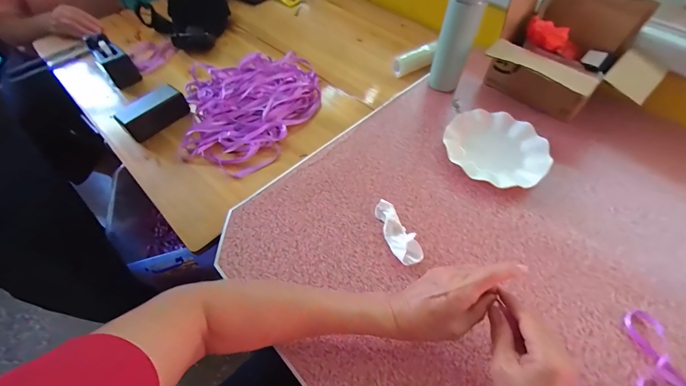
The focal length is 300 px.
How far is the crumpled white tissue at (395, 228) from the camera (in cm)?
47.3
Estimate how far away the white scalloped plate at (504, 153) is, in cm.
57.1
